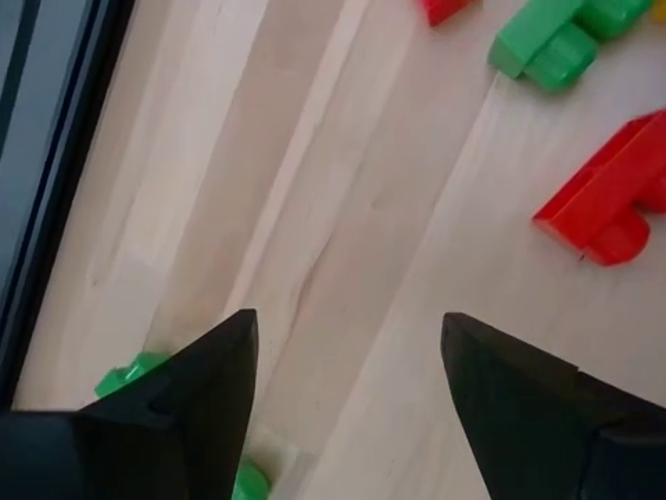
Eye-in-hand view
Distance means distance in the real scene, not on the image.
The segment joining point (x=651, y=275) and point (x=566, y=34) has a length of 11.9cm.
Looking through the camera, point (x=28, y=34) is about 138.1cm away.
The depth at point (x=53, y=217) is 31.0cm.
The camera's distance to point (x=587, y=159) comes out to 22.9cm.
